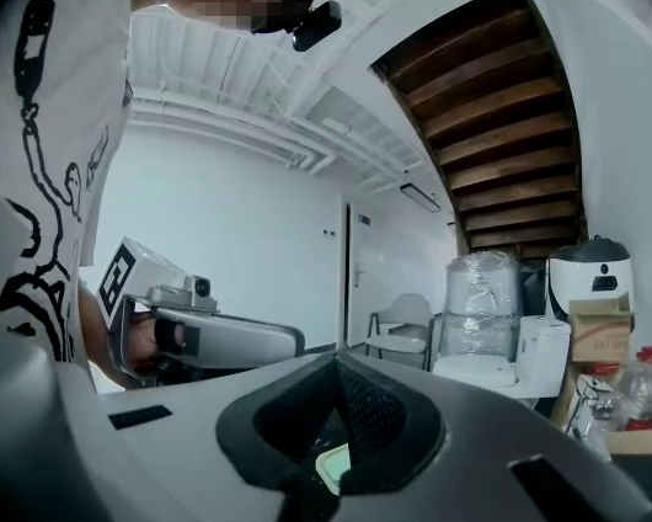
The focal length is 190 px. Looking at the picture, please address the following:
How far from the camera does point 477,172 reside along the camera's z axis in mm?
1323

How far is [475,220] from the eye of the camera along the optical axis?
5.562 ft

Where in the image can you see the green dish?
(330, 465)

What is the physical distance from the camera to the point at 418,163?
2.069 metres

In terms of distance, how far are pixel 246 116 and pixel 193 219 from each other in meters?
1.062

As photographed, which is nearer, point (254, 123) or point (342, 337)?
point (254, 123)

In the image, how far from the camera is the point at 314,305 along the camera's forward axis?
7.341 feet

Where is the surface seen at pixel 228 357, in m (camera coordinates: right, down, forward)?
(-0.055, 0.053, 0.090)

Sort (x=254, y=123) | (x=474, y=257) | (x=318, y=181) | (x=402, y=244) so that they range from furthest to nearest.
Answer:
(x=402, y=244), (x=318, y=181), (x=254, y=123), (x=474, y=257)

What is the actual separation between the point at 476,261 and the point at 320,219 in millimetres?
1778

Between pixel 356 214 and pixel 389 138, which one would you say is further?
pixel 356 214

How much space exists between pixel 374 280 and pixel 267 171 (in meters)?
2.087

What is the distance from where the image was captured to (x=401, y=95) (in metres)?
1.170

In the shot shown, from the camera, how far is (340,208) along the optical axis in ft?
8.311

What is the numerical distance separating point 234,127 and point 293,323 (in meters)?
2.122

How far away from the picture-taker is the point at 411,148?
182.4 centimetres

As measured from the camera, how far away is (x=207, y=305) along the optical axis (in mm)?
157

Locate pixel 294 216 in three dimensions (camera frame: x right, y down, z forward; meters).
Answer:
(-0.373, -0.532, 2.162)
